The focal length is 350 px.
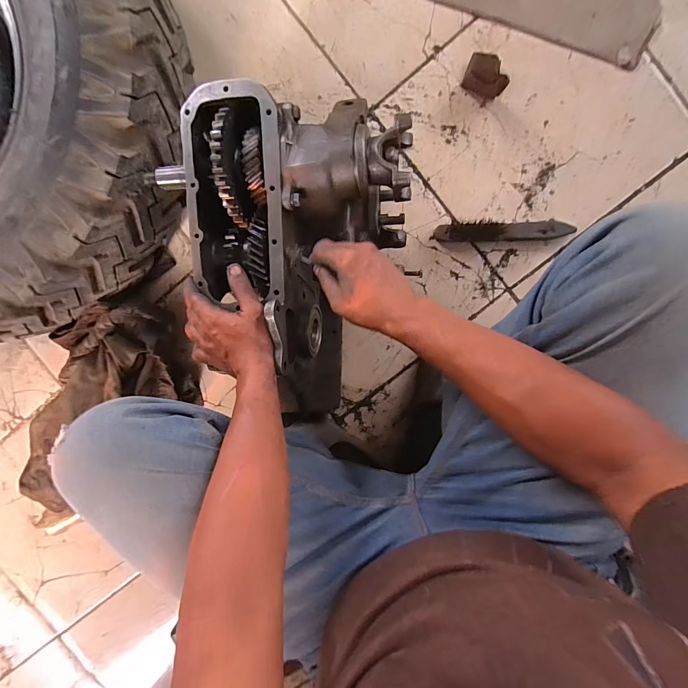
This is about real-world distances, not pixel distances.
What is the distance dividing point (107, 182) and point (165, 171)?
0.076 m

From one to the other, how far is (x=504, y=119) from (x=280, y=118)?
42.2 cm

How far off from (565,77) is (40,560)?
1389 millimetres

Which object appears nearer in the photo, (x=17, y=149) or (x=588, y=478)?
(x=588, y=478)

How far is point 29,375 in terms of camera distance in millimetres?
725

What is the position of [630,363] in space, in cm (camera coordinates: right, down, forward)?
(24.6, 1.7, 30.4)

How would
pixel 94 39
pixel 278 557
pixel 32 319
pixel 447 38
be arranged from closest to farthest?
pixel 278 557 → pixel 94 39 → pixel 32 319 → pixel 447 38

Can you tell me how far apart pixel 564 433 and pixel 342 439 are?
0.445m

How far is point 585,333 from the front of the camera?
0.315 m

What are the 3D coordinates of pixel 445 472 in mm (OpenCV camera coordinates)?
(117, 148, 407)

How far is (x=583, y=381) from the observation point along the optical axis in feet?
0.964

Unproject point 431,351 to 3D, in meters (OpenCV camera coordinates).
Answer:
(0.086, 0.008, 0.350)

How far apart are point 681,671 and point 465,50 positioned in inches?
31.11

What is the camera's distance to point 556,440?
29.4cm

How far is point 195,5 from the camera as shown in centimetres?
63.1

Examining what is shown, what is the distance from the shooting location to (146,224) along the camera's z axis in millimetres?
551

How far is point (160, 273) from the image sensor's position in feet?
2.208

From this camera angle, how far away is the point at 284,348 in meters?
0.435

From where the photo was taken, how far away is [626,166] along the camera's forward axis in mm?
605

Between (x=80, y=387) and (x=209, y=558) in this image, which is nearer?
(x=209, y=558)

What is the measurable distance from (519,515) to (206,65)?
849mm

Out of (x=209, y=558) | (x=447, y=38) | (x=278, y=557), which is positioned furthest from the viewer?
(x=447, y=38)

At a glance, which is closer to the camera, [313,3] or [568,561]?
[568,561]
